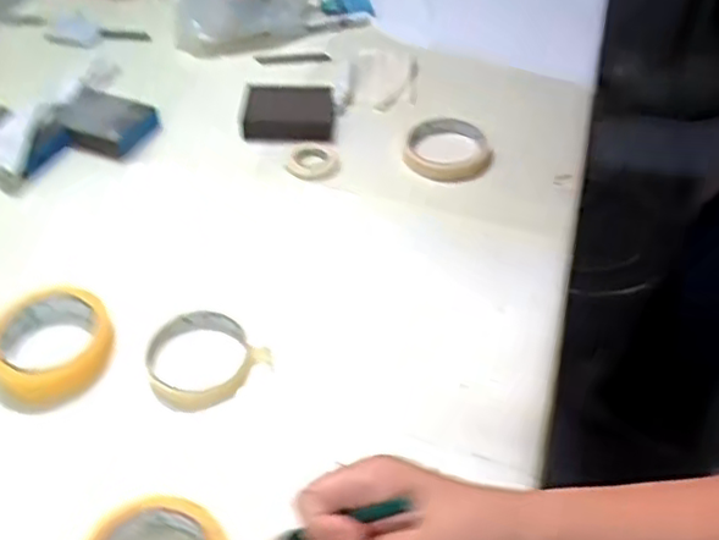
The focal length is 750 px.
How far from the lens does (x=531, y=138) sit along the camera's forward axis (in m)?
1.00

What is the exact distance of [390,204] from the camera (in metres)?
0.74

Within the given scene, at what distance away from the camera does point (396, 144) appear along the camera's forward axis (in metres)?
0.79

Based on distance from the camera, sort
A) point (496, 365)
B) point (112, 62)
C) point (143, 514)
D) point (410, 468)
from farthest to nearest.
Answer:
point (112, 62), point (496, 365), point (143, 514), point (410, 468)

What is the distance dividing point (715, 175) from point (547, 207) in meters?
0.41

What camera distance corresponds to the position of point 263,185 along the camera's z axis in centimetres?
78.7

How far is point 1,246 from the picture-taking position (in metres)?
0.74

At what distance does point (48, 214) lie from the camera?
30.23 inches

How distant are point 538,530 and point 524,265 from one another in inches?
14.81

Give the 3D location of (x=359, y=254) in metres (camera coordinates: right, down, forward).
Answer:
(0.000, -0.015, 0.716)

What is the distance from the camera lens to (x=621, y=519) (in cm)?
35.2

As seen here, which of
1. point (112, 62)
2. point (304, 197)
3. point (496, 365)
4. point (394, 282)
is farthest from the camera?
point (112, 62)

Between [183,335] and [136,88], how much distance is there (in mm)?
362

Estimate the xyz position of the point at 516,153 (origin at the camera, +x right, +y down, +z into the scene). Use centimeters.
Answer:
(21.5, -15.9, 102.4)

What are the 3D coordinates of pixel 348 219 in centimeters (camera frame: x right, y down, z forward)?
(-1.1, -5.0, 73.7)

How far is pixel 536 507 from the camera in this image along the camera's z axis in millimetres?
349

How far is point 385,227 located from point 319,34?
0.35 meters

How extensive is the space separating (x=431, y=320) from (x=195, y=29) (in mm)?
517

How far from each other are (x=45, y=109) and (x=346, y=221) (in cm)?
36.9

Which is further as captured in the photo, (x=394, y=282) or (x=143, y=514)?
(x=394, y=282)

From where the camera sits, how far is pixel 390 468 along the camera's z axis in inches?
14.09

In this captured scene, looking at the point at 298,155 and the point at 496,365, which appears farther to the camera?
the point at 298,155

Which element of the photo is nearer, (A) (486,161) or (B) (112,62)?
(A) (486,161)
